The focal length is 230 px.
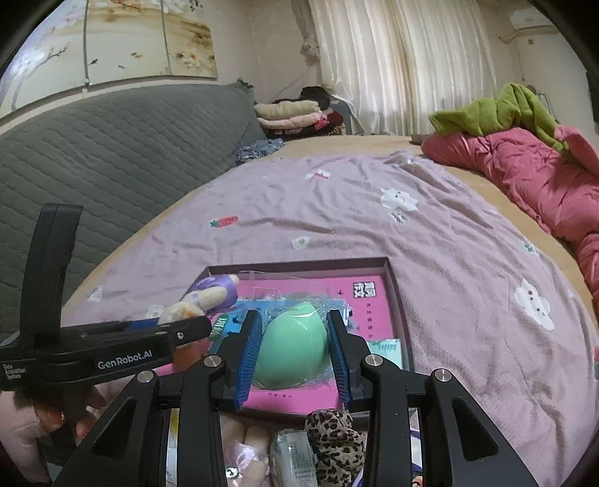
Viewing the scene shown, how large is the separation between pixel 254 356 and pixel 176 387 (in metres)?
0.039

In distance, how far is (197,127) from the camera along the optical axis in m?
0.965

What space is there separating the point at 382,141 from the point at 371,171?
705 millimetres

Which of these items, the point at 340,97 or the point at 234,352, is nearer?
the point at 234,352

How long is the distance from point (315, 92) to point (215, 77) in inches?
50.22

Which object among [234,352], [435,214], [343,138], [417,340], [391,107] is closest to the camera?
[234,352]

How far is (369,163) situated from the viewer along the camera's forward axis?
0.769 meters

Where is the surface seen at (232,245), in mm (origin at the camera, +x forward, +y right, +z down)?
(476, -133, -25)

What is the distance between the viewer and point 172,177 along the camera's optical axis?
82.6 cm

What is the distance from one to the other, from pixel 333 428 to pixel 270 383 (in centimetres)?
6.4

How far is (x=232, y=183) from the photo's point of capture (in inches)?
31.11

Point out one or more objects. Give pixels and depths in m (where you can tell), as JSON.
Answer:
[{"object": "pink plush", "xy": [243, 450], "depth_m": 0.141}, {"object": "box", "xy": [397, 296], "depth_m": 0.261}, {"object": "plush toy", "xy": [210, 300], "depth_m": 0.195}, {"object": "wrapped tissue pack", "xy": [296, 457]}, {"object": "green egg-shaped sponge", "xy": [290, 345], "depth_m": 0.107}, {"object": "grey padded headboard", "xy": [112, 150], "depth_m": 0.544}]

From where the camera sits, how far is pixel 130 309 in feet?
1.098

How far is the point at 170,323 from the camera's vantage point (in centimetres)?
14.8

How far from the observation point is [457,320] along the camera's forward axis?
0.753 feet

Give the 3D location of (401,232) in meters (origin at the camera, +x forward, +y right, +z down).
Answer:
(0.394, 0.196, -0.044)

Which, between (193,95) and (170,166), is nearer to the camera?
(170,166)

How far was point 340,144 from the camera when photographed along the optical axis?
48.60 inches
